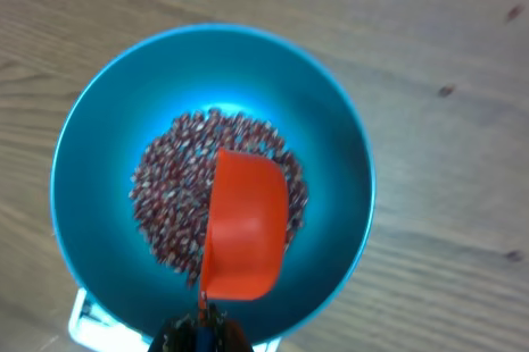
Question: Let me know the length of the orange scoop at (247,209).
(A) 1.0 inches
(B) 0.2 inches
(C) 0.5 inches
(D) 2.2 inches
Answer: D

Question: Tell me the distance from the camera to the scale at (98,330).
(A) 11.1 inches
(B) 5.6 inches
Answer: A

Question: Please report the distance between the lens and the blue bowl at (224,66).
(A) 1.7 inches
(B) 8.5 inches
(C) 5.0 inches
(D) 3.0 inches
Answer: B

